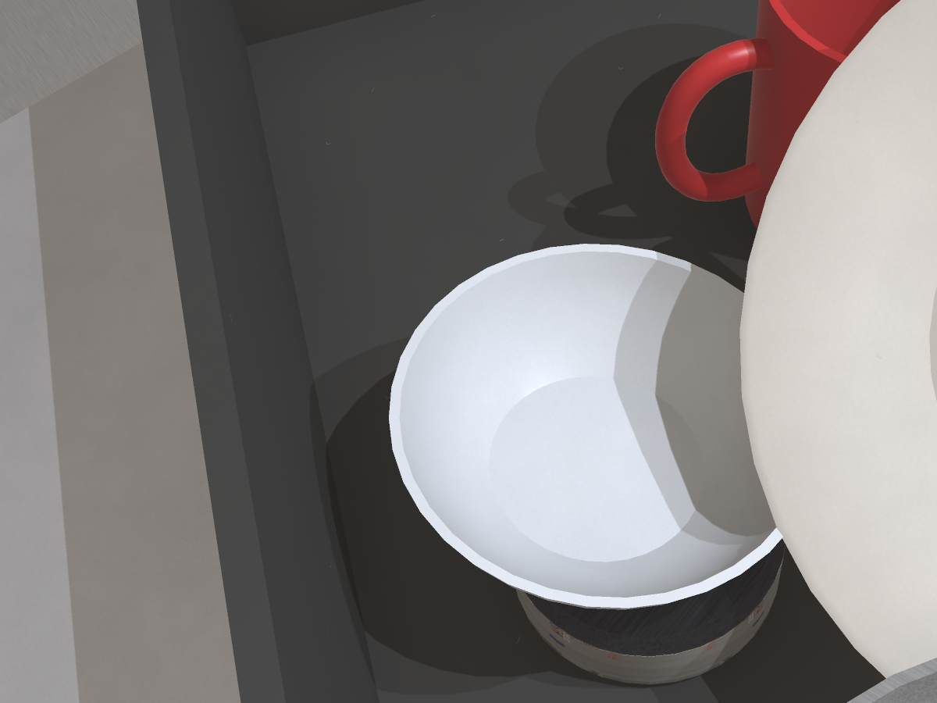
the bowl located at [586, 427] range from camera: 44cm
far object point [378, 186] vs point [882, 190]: Point [378, 186]
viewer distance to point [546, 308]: 44cm
